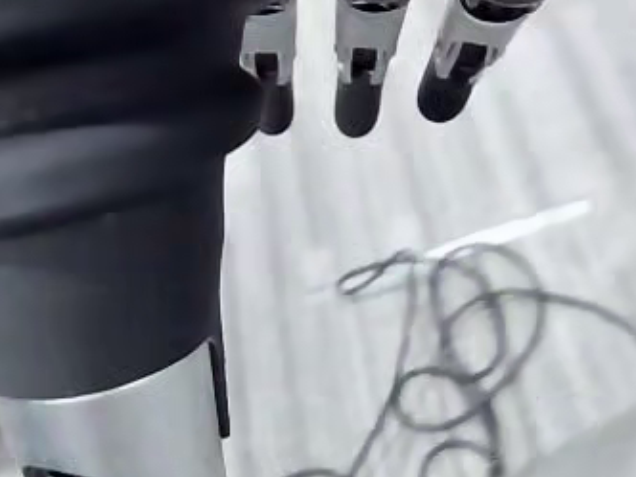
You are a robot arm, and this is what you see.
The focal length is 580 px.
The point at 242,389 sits 67.2 centimetres from the camera.
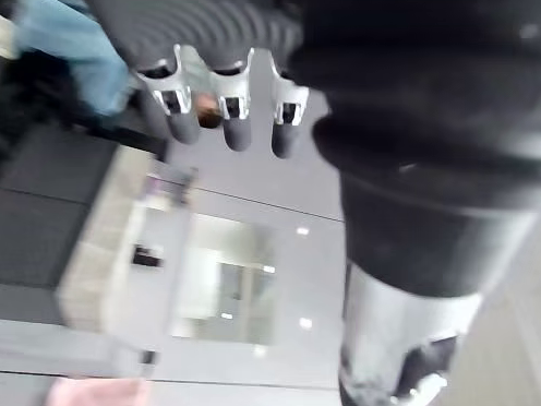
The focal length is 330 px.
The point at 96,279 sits 114.2 centimetres from the camera.
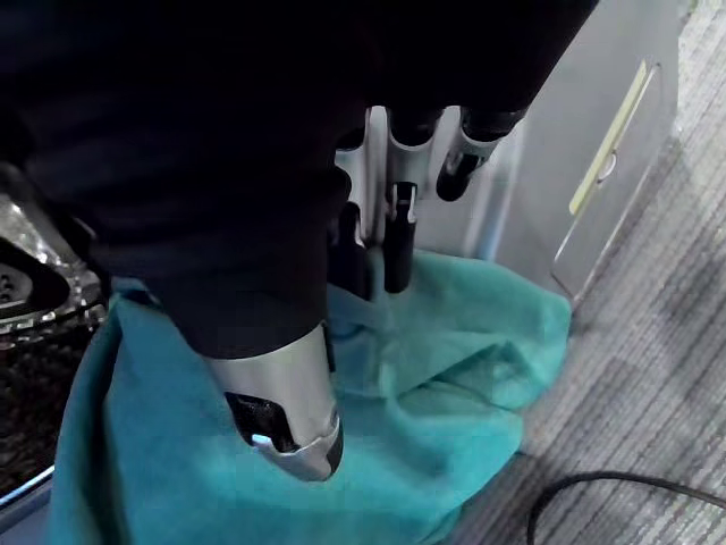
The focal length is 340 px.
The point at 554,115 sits 17.9 centimetres from the camera.
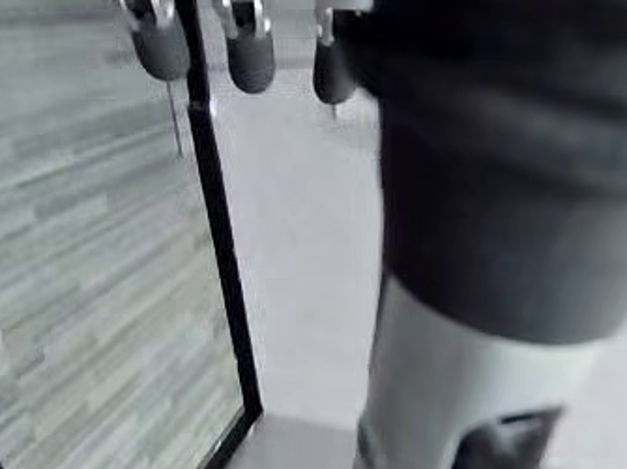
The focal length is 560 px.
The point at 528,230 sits 6.6 centimetres from the camera.
